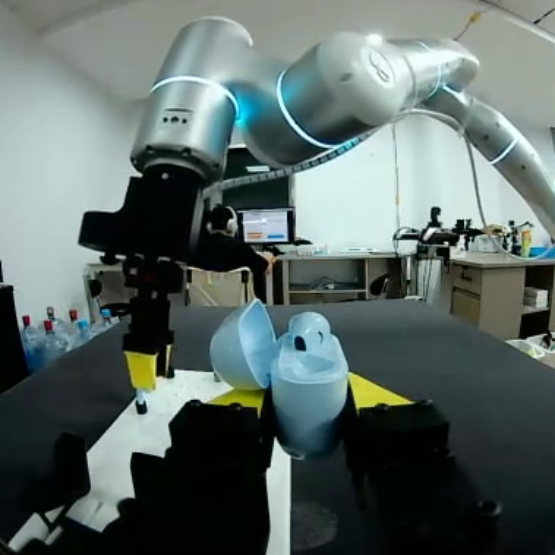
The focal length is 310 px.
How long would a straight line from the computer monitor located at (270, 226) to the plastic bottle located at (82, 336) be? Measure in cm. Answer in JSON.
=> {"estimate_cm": 177.2}
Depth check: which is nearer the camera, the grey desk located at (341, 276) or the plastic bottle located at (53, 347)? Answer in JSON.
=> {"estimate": "plastic bottle"}
